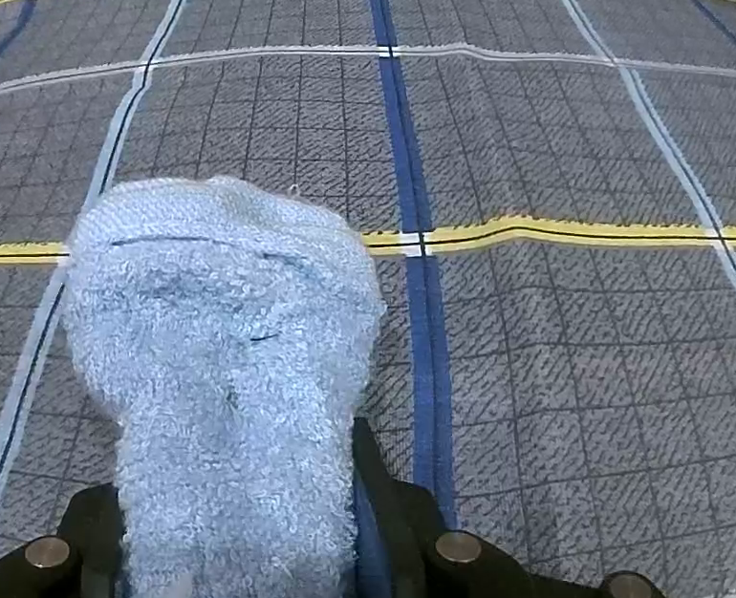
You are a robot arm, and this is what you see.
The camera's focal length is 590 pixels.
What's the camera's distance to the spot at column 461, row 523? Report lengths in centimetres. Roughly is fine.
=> It's about 11 centimetres away.
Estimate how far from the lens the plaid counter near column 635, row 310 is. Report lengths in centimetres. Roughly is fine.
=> Depth: 15 centimetres.
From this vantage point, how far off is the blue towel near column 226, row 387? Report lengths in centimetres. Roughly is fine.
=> The camera is 10 centimetres from the blue towel near column 226, row 387.
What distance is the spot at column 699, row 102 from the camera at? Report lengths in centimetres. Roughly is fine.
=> Looks like 22 centimetres.
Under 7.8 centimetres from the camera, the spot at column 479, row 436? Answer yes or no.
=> No
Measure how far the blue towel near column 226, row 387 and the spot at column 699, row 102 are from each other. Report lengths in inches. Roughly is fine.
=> It's about 9 inches.
